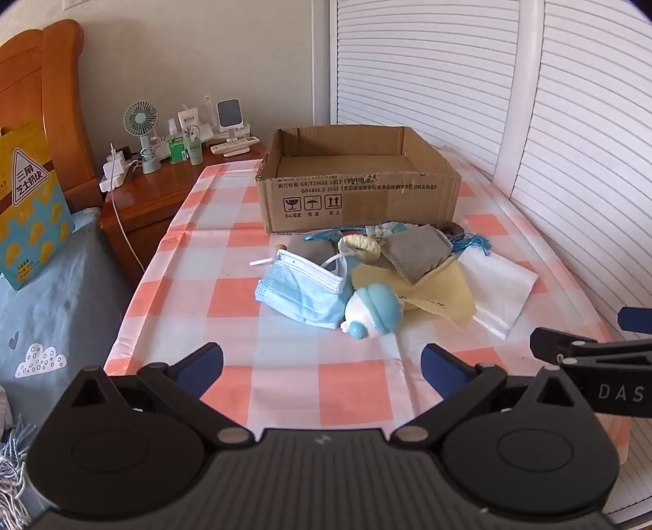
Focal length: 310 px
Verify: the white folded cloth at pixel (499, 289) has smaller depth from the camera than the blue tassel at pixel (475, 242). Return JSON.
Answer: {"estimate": true}
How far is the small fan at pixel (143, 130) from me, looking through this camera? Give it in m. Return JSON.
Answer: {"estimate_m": 0.652}
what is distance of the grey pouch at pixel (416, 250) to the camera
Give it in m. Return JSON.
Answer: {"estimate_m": 0.317}
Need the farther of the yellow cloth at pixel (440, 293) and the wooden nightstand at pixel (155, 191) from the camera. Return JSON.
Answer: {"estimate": "wooden nightstand"}
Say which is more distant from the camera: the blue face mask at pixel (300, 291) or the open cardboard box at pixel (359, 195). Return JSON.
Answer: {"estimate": "open cardboard box"}
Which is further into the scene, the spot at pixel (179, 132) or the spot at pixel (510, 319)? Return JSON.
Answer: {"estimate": "spot at pixel (179, 132)"}
